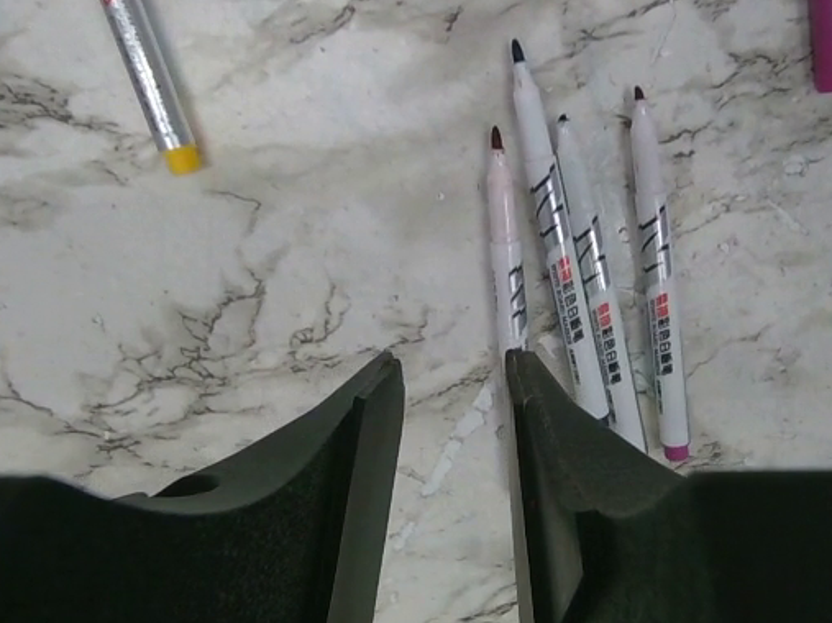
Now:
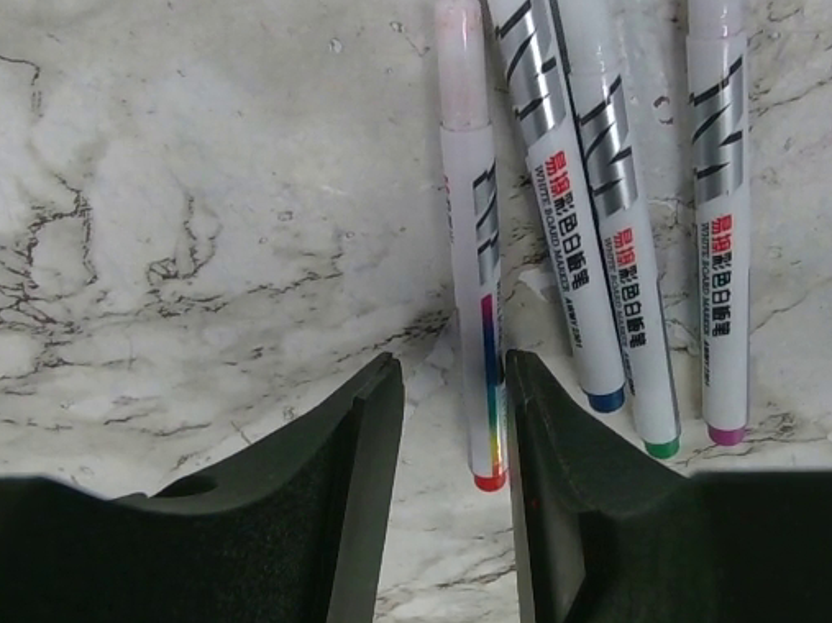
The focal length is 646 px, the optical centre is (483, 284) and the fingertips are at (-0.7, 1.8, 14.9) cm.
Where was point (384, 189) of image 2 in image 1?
[458, 281]
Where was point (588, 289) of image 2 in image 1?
[583, 342]
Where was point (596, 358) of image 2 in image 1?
[589, 391]
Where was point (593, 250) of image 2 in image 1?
[585, 317]
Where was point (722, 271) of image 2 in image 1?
[664, 329]
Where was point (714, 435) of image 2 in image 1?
[669, 453]
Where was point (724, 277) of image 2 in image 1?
[666, 333]
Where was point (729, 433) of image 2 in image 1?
[679, 449]
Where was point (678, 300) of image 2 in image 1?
[638, 356]
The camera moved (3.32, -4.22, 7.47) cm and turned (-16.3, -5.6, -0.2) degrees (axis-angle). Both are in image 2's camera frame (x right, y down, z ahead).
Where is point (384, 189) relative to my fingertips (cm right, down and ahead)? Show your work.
In image 1: (458, 281)
Lens distortion: small
Without the rotation = (458, 281) rotated by (16.3, 5.6, 0.2) degrees = (522, 92)
Parallax in x = 522 - 384 = 138 px
Pixels from centre = 522 - 483 = 39 px
Depth = (focal length × move right - pixels from centre × move ahead) / parallax = (646 × 3.32 - 39 × 7.47) / 138 = (2144.72 - 291.33) / 138 = 1853.39 / 138 = 13.4 cm
Right of the camera = (x - centre x) × depth / focal length = (384 - 483) × 13.4 / 646 = -2.1 cm
Down from the camera = (y - centre y) × depth / focal length = (189 - 284) × 13.4 / 646 = -2.0 cm
From the fingertips = (right, down, depth) - fingertips = (-2.1, -2.0, 13.4) - (-0.7, 1.8, 14.9) = (-1.4, -3.8, -1.5) cm
Between the fingers? no
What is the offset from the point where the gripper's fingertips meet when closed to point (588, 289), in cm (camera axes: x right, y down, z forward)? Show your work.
In image 1: (583, 342)
Lens distortion: small
Without the rotation = (583, 342) rotated by (16.3, 5.6, 0.2) degrees = (651, 156)
Parallax in y = 156 - 289 = -133 px
Pixels from centre = 156 - 284 = -128 px
Depth = (focal length × move down - pixels from centre × move ahead) / parallax = (646 × (-4.22) - (-128) × 7.47) / (-133) = (-2726.12 - (-956.16)) / (-133) = -1769.96 / (-133) = 13.3 cm
Right of the camera = (x - centre x) × depth / focal length = (588 - 483) × 13.3 / 646 = 2.2 cm
Down from the camera = (y - centre y) × depth / focal length = (289 - 284) × 13.3 / 646 = 0.1 cm
From the fingertips = (right, down, depth) - fingertips = (2.2, 0.1, 13.3) - (-0.7, 1.8, 14.9) = (2.9, -1.7, -1.6) cm
Between the fingers? no
